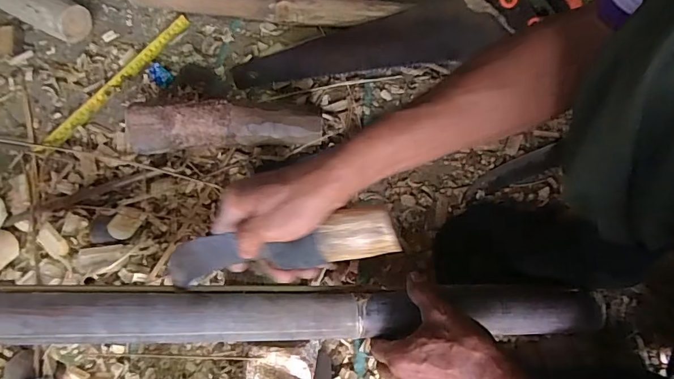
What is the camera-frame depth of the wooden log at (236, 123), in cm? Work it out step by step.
Edge pixels: (125, 130), (322, 118)
Actual span across the line of sight ≈ 26.4 cm
Span in the image = √((322 − 125)² + (130 − 118)²) = 197 px
Focal length ≈ 440 px
Depth = focal length × actual span / span in the image = 440 × 26.4 / 197 = 59.0 cm
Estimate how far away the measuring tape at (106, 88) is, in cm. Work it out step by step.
Edge pixels: (48, 146), (187, 18)
Actual span across the line of sight ≈ 28.4 cm
Span in the image = √((187 − 48)² + (146 − 18)²) = 189 px
Depth = focal length × actual span / span in the image = 440 × 28.4 / 189 = 66.1 cm
